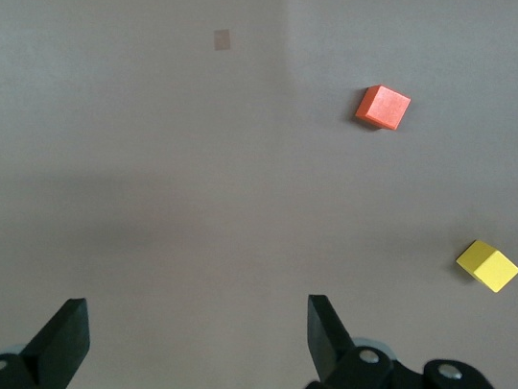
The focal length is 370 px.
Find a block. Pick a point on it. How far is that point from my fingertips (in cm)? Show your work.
Where the fingertips would meet: at (200, 303), depth: about 16.4 cm
Block: at (482, 259), depth: about 56.0 cm
Ahead = object depth - fingertip depth = 56.0 - 16.4 = 39.6 cm
Right of the fingertips: about 40.3 cm
Down from the fingertips: about 8.5 cm
Straight-line distance = sqrt(ahead^2 + right^2 + down^2) = sqrt(39.6^2 + 40.3^2 + 8.5^2) = 57.1 cm
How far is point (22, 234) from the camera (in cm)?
61.2
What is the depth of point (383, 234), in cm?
59.7
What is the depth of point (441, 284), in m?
0.606
